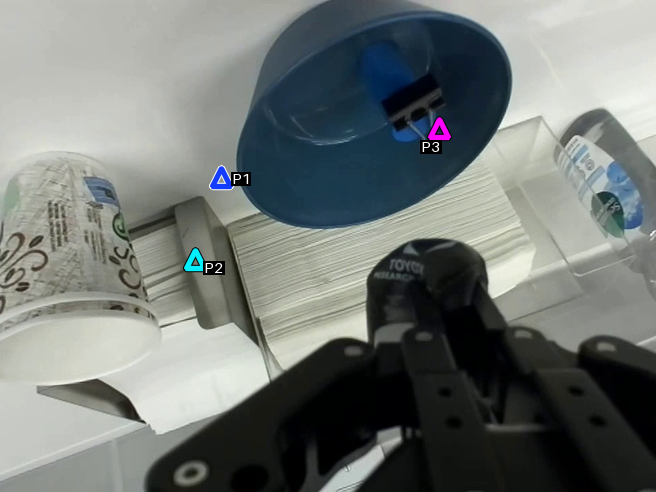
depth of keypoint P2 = 15 inches
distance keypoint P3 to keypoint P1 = 7 inches
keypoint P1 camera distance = 15 inches
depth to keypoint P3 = 14 inches
